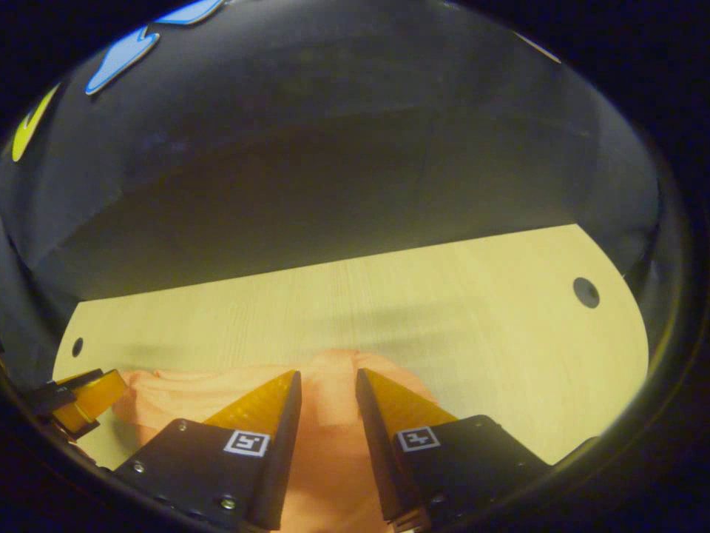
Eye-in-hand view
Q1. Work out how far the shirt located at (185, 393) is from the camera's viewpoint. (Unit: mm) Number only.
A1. 178

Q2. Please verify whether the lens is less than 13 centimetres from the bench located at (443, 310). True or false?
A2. False.

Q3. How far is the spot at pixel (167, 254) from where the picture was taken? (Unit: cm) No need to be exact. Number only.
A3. 28

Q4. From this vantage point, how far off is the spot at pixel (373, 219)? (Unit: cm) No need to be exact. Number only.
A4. 29

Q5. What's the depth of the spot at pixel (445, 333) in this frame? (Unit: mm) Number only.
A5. 242

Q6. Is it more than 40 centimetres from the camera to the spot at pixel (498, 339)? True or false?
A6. False.

